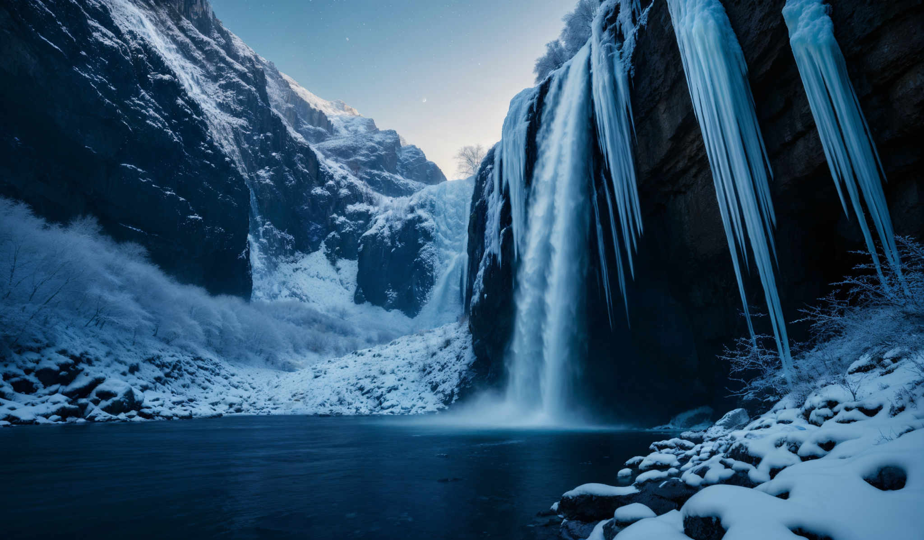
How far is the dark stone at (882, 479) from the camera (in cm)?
238.5
